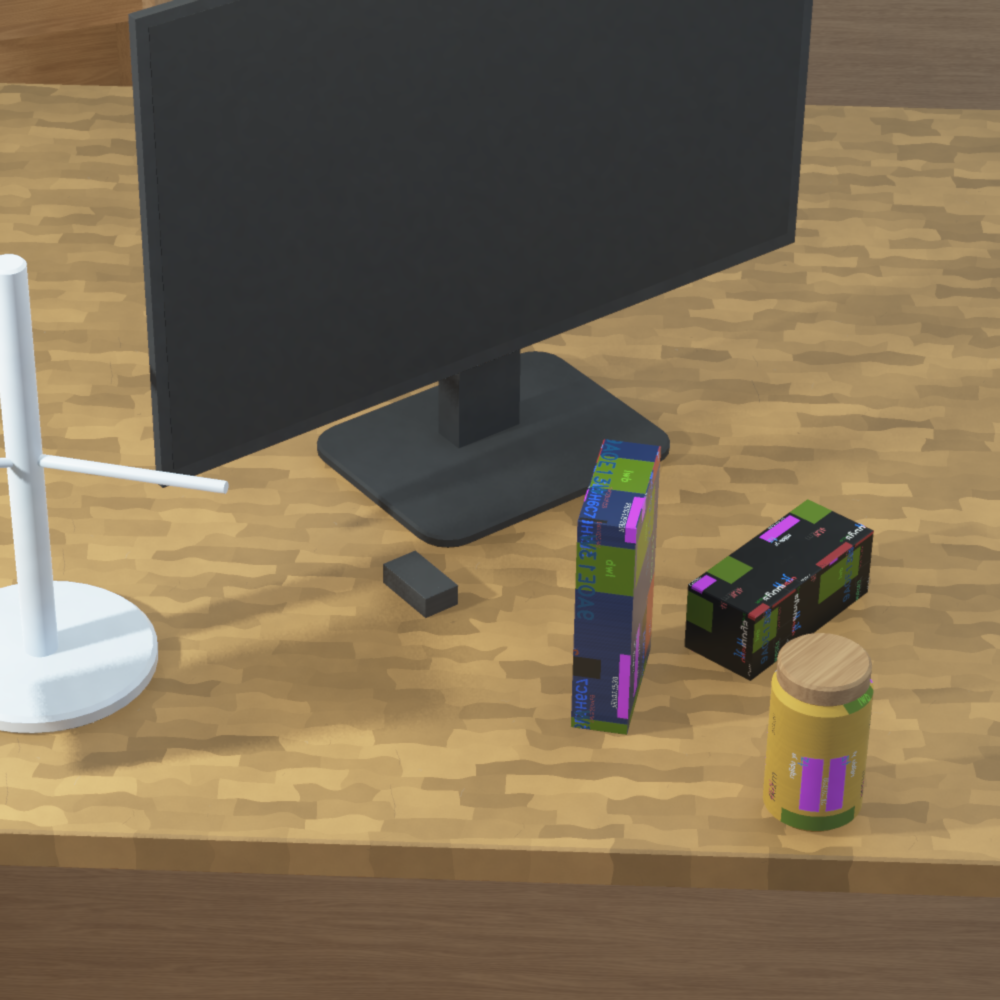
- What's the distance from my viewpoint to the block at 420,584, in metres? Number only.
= 2.14
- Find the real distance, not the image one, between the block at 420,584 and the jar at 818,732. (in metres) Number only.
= 0.35
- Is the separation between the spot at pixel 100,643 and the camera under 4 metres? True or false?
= True.
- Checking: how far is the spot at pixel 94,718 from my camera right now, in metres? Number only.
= 2.04
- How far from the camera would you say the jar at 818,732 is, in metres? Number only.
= 1.91
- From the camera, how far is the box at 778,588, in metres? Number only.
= 2.08
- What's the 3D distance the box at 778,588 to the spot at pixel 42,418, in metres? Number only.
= 0.59
